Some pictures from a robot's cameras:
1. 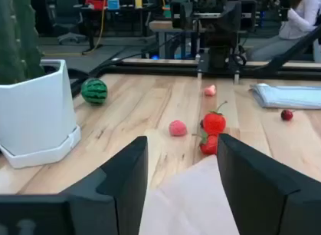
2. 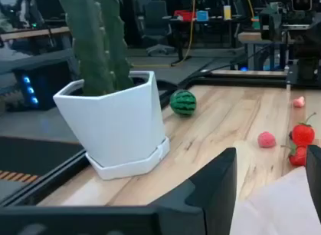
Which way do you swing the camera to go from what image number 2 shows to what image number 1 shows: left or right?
right
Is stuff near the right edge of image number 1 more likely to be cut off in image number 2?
yes
